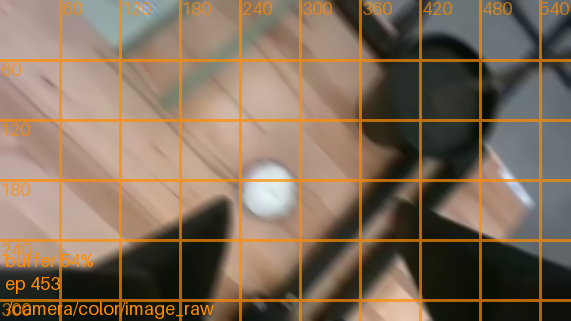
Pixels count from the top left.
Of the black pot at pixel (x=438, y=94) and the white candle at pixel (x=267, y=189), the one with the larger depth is the white candle.
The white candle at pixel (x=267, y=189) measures 6 cm across.
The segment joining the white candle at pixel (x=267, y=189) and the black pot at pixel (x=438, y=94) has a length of 18 cm.
